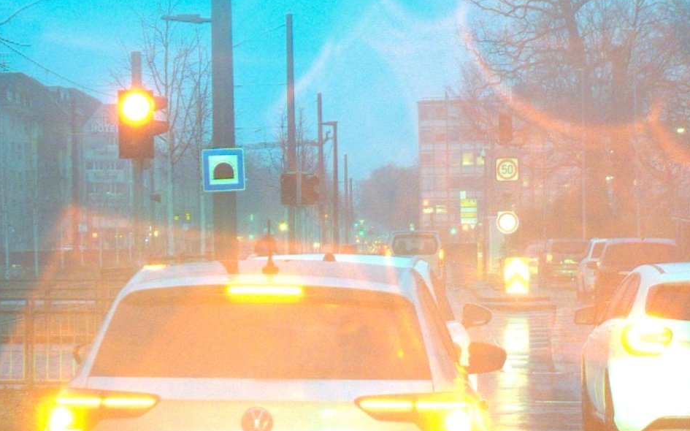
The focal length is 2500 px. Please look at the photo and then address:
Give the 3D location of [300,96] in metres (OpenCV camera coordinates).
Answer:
(-0.63, -1.67, 35.53)

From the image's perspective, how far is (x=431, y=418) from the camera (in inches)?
350

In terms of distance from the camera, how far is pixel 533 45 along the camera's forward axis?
227 ft

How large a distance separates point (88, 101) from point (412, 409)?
26.9m

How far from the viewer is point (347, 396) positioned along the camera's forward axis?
884 centimetres

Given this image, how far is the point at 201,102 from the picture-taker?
35.6m

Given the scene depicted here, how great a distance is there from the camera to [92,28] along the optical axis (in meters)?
35.3

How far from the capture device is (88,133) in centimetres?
3559

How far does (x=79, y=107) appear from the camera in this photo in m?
35.4

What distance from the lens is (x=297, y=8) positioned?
35.5 metres

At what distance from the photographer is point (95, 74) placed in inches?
1393

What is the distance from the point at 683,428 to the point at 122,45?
19.4 meters

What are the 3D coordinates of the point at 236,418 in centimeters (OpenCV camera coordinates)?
(-38, 71, 885)

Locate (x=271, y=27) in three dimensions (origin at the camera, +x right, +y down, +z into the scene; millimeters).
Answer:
(-1037, -2640, 35528)
